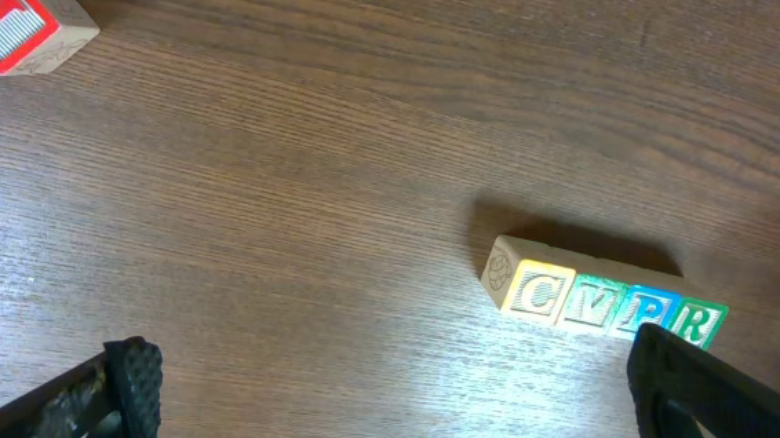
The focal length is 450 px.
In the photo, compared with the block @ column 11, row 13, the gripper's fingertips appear lower.
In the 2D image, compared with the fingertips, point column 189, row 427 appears lower.
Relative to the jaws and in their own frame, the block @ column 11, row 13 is 12.5 cm left, 6.4 cm up and 9.2 cm forward.
